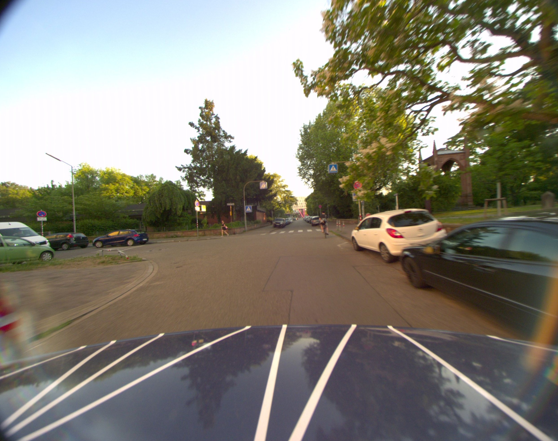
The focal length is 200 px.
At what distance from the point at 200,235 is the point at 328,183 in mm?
20752

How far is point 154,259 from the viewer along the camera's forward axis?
11229 mm

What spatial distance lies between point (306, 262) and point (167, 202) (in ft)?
59.6

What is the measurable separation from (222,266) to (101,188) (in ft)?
191

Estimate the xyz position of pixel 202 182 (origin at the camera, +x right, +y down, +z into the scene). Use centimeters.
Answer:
(-1100, -546, 3014)

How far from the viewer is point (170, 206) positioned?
68.7 feet

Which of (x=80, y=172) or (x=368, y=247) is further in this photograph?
(x=80, y=172)

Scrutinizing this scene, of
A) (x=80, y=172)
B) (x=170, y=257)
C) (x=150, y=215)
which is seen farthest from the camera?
(x=80, y=172)

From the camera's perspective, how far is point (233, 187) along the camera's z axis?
29.5 m

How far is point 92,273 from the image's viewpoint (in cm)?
798

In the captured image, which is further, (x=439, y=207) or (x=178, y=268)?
(x=439, y=207)

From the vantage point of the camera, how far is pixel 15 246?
34.4 feet

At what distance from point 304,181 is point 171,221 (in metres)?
21.6

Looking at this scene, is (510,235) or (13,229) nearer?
(510,235)

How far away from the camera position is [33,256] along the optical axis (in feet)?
36.1

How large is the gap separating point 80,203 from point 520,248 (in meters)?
36.0

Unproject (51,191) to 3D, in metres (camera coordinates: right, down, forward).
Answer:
(-59.82, -7.72, 55.95)

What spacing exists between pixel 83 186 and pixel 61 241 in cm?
5313

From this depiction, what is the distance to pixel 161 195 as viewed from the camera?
20.8m

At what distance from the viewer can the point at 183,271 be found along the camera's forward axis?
7618mm

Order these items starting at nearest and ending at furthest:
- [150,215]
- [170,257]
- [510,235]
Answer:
[510,235]
[170,257]
[150,215]

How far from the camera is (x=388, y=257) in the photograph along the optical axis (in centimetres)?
567

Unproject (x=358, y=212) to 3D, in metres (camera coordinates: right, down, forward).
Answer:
(10.20, -0.98, 25.95)
